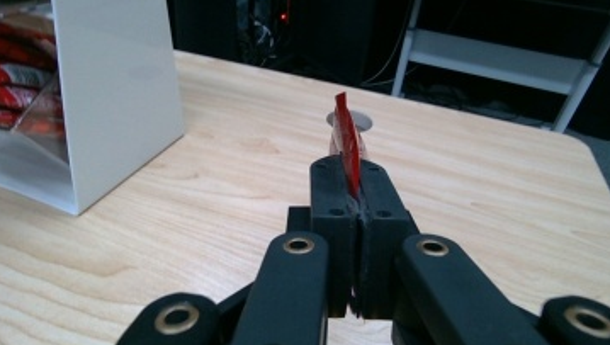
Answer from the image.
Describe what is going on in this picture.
A black gripper is holding a thin red packet upright above a light wooden table. On the left is an open white container with more red packets inside. Behind the table are dark equipment, some cables and a pale metal frame.
Checking: how far is the round grey grommet at (364, 121) from my camera right now? In mm, please. Roughly is fine.
402
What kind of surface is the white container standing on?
It is standing on a light wood-grain tabletop.
Depth check: which is nearer the camera, the wooden table at (500, 196) or the point at (559, 289)?
point at (559, 289)
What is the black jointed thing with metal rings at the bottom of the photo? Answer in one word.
Gripper
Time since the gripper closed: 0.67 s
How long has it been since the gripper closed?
0.67 seconds
